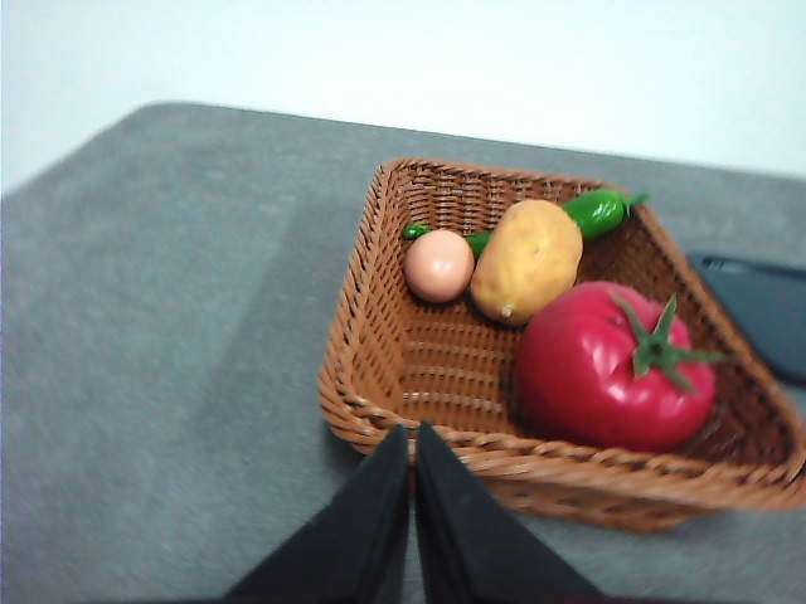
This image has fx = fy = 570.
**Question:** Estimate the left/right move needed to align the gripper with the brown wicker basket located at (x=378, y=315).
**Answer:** 1.8 centimetres to the left

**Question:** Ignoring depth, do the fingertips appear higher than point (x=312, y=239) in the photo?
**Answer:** No

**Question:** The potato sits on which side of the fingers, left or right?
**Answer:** Right

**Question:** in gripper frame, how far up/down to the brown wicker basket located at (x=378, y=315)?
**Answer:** 3.5 centimetres down

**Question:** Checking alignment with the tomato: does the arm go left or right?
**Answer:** Right

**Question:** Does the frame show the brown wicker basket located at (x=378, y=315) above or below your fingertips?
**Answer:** Above

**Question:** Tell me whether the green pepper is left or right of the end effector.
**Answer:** Right

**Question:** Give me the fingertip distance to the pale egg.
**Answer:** 22.3 centimetres

